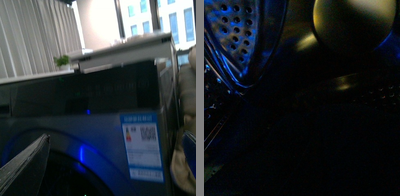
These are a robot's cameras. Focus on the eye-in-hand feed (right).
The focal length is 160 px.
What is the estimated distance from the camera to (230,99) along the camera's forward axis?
0.297 m

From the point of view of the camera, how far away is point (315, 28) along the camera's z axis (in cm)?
21.7

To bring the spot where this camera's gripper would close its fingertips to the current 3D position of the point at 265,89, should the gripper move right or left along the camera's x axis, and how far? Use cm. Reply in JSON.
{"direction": "left", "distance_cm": 7.9}

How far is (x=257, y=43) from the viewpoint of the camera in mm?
254

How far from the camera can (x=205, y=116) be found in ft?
0.821

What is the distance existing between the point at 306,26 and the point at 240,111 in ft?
0.591

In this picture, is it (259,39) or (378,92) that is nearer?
(259,39)

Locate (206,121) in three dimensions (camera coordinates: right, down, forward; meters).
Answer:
(-0.145, 0.036, 0.251)

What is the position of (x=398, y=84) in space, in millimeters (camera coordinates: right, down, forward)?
(178, -25, 294)

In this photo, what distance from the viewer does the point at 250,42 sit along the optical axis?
259mm

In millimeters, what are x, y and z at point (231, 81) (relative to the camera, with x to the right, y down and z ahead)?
(-127, -29, 299)

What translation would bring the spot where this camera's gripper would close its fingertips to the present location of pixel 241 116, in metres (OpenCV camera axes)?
(-0.117, 0.011, 0.179)

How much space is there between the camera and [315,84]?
0.284 metres

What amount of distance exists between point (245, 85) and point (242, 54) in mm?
56

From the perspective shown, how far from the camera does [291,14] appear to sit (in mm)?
212

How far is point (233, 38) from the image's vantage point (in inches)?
10.44

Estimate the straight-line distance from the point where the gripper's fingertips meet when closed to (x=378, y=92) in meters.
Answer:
0.242

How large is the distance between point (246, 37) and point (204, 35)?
0.219 feet

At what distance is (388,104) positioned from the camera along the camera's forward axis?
1.002 feet

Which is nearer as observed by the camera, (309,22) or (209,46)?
(309,22)

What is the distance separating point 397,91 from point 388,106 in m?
0.032

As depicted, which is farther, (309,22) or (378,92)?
(378,92)

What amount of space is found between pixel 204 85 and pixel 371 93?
0.287 m

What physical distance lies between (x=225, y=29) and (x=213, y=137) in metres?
0.168
